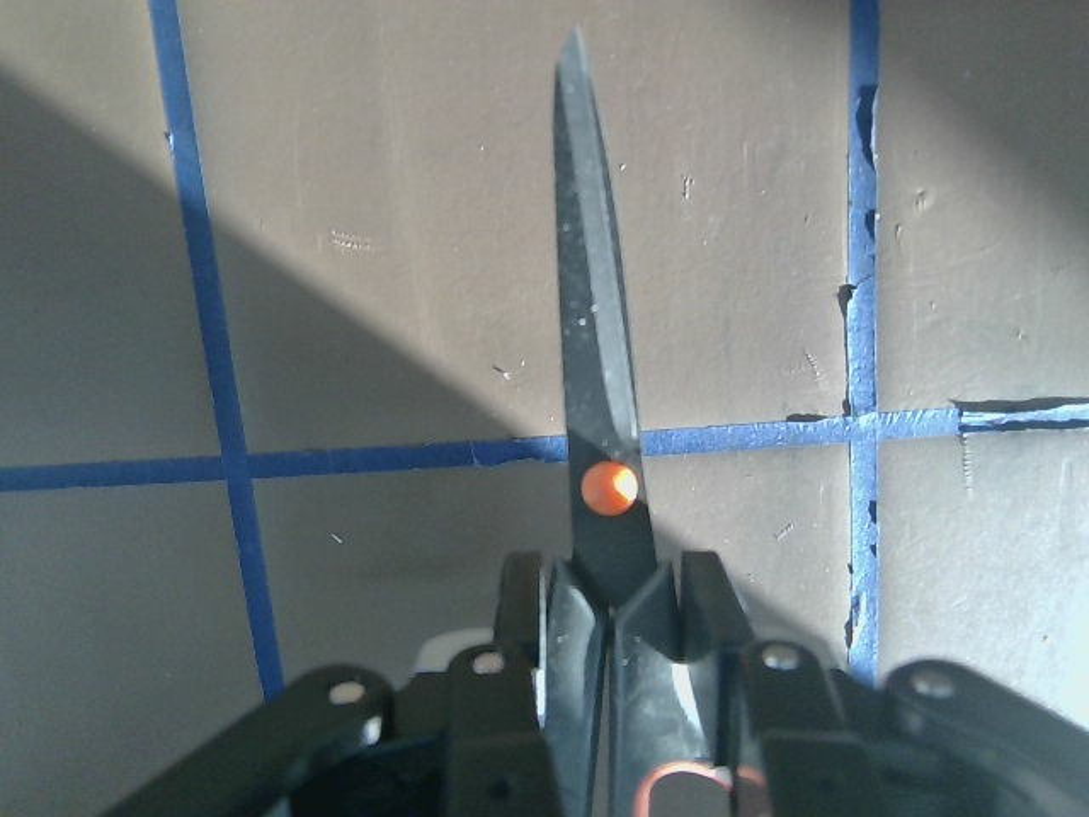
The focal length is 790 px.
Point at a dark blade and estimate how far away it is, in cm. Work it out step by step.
Pixel: (615, 545)
Endpoints: (558, 64), (619, 603)
Apparent span = sqrt((619 - 558)^2 + (603 - 64)^2) = 542 px
Physical span ≈ 9.9 cm
Depth = focal length * physical span / apparent span = 790 * 9.9 / 542 = 14.4 cm
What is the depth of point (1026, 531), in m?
0.286
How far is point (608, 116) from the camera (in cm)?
26.8
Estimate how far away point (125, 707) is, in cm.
31.0
